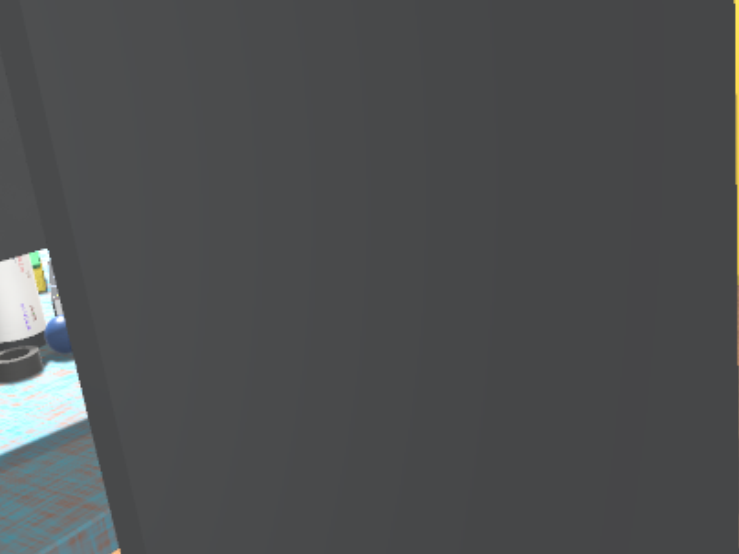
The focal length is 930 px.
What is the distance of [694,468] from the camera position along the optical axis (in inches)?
47.30

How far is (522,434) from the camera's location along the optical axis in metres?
0.767

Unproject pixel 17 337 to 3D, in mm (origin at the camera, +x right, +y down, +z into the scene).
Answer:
(-364, 62, 931)

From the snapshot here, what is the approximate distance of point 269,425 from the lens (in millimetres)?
497

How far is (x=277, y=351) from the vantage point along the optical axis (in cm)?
50.0

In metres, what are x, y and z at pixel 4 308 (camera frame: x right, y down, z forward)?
(-0.373, 0.031, 0.922)

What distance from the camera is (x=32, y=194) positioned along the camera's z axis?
76.0cm

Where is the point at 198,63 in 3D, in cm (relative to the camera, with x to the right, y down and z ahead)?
(-8.2, -10.2, 44.3)

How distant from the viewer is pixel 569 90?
81.3 cm

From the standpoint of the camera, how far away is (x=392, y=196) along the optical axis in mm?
589

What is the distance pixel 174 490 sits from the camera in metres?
0.439

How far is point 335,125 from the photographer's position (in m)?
0.537
